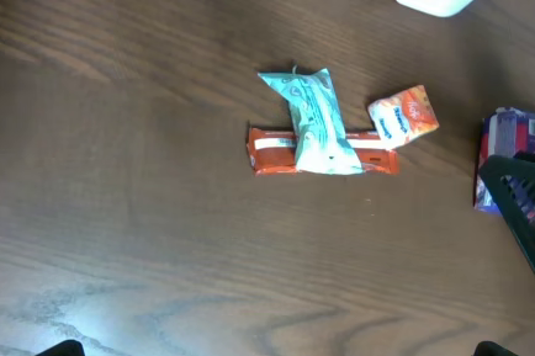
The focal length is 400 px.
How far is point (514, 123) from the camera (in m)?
0.460
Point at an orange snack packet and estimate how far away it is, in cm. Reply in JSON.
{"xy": [269, 143], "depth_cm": 40.1}
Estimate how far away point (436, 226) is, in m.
0.492
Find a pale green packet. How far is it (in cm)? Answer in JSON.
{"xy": [327, 155], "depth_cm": 37.7}
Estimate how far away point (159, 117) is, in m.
0.386
